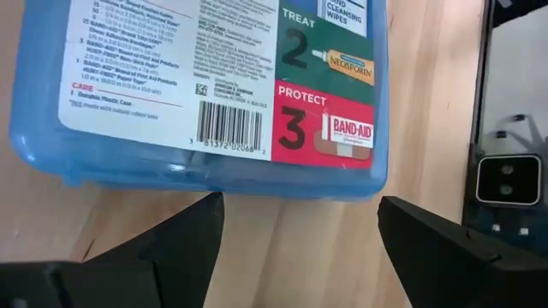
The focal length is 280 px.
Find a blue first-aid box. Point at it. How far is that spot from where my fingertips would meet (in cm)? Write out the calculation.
Where the fingertips would meet: pixel (302, 205), depth ≈ 11.0 cm
Blue first-aid box: pixel (143, 102), depth ≈ 9.2 cm
Forward = object depth − fingertip depth = 9.2 − 11.0 = -1.8 cm
Right of the fingertips ≈ -5.4 cm
Down from the fingertips ≈ -3.7 cm
Straight-line distance = √(forward² + right² + down²) = √((-1.8)² + (-5.4)² + (-3.7)²) = 6.8 cm
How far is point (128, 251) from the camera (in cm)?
6.2
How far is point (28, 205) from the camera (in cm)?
10.5
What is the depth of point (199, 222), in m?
0.08
